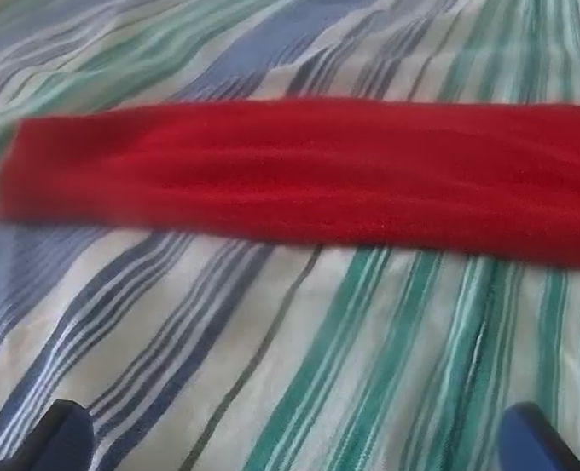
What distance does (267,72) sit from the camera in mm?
274

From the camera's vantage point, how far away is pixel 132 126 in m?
0.23

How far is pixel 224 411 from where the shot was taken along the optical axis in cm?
12.9

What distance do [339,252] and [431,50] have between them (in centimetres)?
19.1

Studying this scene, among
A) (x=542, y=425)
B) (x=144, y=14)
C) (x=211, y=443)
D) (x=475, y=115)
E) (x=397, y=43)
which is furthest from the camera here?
(x=144, y=14)

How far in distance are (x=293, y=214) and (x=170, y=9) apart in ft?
0.81

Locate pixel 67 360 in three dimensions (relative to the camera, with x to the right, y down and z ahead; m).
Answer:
(-0.063, 0.035, 0.138)

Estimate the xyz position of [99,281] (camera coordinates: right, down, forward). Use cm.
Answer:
(-6.1, 1.4, 16.2)

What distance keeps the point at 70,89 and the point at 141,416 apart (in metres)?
0.20

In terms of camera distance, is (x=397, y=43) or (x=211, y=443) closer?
(x=211, y=443)

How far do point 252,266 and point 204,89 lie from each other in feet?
0.43

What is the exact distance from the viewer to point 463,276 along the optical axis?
166 millimetres

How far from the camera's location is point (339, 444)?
0.12 meters

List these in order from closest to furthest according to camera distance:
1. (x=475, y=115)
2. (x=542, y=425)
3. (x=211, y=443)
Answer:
(x=542, y=425) → (x=211, y=443) → (x=475, y=115)

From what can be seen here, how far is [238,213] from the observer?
185mm

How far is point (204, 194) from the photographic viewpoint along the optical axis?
19.2 centimetres

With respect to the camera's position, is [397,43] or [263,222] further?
[397,43]

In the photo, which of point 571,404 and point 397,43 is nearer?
point 571,404

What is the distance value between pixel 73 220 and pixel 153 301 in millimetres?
55

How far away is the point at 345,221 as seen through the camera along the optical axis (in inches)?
7.09

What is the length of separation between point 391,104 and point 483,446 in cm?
16.3

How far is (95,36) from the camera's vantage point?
317mm

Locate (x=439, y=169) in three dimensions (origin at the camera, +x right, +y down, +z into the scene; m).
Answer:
(0.058, -0.026, 0.199)
